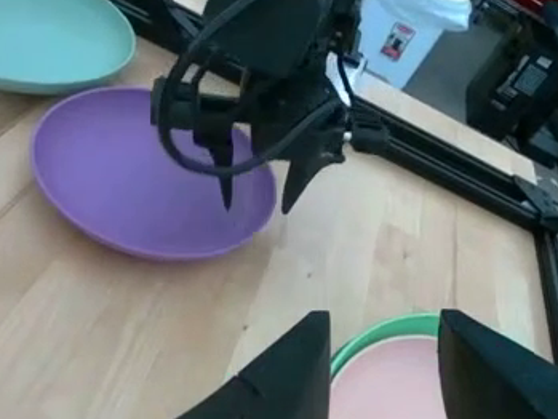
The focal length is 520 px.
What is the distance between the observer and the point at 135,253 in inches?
14.96

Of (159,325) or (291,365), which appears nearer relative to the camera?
(291,365)

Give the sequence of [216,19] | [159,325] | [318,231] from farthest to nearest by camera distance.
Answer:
[318,231], [159,325], [216,19]

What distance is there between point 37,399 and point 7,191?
0.539 ft

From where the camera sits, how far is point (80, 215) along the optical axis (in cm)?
40.0

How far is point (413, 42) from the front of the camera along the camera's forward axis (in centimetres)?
228.6

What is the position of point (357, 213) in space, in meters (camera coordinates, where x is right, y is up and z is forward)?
(0.081, -0.005, 0.527)

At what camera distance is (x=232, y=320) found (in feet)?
1.27

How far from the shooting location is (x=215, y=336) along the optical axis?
0.37m

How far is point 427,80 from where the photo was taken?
112.12 inches

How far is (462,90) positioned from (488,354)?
10.255ft

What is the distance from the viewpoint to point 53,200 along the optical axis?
15.04 inches

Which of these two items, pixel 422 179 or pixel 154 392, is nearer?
pixel 154 392

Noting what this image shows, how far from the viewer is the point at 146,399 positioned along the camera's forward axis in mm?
326

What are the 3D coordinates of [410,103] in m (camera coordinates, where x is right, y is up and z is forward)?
(0.186, 0.149, 0.724)

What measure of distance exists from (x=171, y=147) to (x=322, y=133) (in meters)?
0.10

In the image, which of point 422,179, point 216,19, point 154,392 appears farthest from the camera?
point 422,179

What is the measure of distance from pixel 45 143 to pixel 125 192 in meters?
0.07

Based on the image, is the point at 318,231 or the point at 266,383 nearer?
the point at 266,383

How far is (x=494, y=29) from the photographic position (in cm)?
369.2

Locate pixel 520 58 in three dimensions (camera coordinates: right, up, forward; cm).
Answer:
(123.5, 77.3, 256.9)

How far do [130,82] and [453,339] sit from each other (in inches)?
19.81

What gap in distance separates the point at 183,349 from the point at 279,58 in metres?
0.20
